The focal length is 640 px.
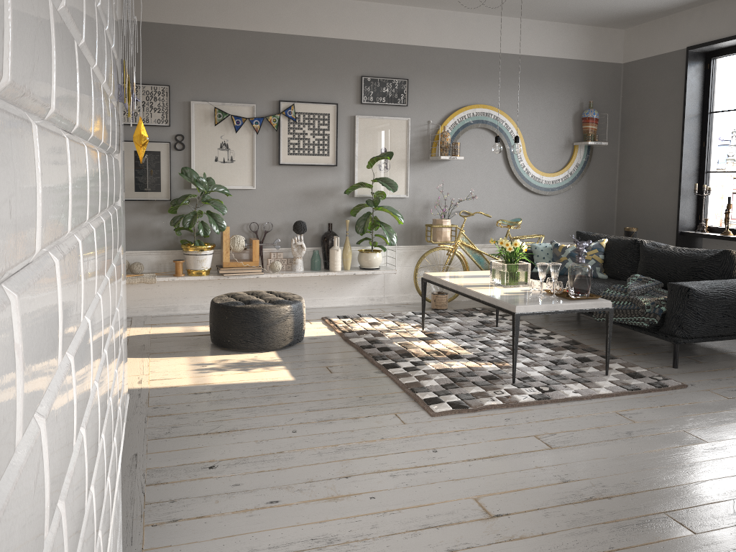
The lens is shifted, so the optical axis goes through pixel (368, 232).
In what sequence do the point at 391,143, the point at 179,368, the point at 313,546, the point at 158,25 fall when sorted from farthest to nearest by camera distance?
the point at 391,143 > the point at 158,25 > the point at 179,368 > the point at 313,546

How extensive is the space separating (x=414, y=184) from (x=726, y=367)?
325cm

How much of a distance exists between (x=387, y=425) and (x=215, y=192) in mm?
3317

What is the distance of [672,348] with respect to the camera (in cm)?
491

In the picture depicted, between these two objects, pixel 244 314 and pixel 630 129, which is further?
pixel 630 129

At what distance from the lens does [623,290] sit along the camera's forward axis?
5.01 metres

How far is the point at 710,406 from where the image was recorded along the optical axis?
3658 mm

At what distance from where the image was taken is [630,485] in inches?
105

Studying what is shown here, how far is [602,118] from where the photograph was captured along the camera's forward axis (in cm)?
718

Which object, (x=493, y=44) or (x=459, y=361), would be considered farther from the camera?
(x=493, y=44)

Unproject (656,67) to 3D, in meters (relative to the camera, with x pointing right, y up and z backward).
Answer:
(3.05, 1.75, -6.72)

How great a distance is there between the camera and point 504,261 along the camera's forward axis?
467 centimetres

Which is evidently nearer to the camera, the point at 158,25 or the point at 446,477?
the point at 446,477

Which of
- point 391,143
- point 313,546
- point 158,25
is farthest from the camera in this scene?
point 391,143

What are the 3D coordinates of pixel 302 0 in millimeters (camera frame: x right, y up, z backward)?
(-622, 2196, -6015)

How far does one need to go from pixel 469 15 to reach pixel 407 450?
194 inches

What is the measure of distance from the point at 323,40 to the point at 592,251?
10.5 feet

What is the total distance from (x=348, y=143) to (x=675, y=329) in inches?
132

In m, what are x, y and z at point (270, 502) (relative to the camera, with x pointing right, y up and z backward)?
(-0.38, -1.06, -2.49)

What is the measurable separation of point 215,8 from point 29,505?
5.88 meters

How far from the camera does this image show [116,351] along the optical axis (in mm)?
1411

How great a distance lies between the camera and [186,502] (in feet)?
8.11

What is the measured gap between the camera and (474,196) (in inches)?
256
